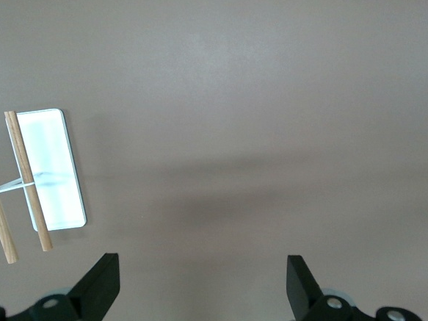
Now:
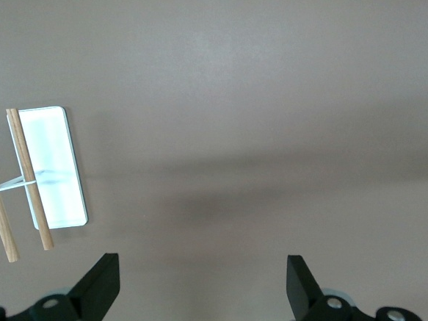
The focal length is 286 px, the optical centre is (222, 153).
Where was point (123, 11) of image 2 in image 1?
[120, 14]
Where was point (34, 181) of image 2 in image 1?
[33, 182]
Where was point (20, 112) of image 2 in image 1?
[19, 114]
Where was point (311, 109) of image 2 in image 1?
[307, 109]
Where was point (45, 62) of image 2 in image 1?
[43, 65]
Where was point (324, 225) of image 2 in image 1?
[322, 225]
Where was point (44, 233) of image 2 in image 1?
[43, 234]
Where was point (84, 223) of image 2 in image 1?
[82, 224]
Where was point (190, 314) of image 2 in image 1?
[189, 315]
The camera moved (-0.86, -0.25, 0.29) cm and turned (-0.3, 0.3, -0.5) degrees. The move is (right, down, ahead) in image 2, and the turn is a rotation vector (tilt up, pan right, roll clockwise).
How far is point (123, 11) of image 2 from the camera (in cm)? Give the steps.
Match in image 1: (120, 14)
Lens distortion: small
Without the rotation = (120, 14) rotated by (0.3, -0.3, 0.5) degrees = (119, 11)
Parallax in x = 119 - 123 = -4 px, too small to triangulate
Depth by eye ≈ 50.2 cm
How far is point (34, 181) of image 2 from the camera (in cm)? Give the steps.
Match in image 1: (33, 182)
Lens distortion: small
Without the rotation = (33, 182) rotated by (0.3, -0.3, 0.5) degrees = (31, 179)
Parallax in x = 31 - 34 = -3 px, too small to triangulate
Depth by eye ≈ 45.6 cm
